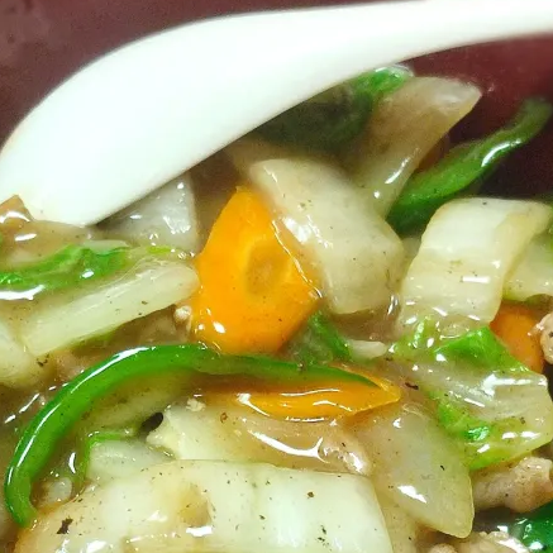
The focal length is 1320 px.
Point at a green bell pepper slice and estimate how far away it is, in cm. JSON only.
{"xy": [119, 376], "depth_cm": 19.1}
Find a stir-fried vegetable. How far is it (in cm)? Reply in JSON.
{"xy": [208, 525], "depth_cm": 17.8}
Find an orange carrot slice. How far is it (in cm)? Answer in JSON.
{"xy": [248, 282], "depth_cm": 19.8}
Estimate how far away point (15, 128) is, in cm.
22.4
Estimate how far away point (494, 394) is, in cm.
19.5
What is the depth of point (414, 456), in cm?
19.1
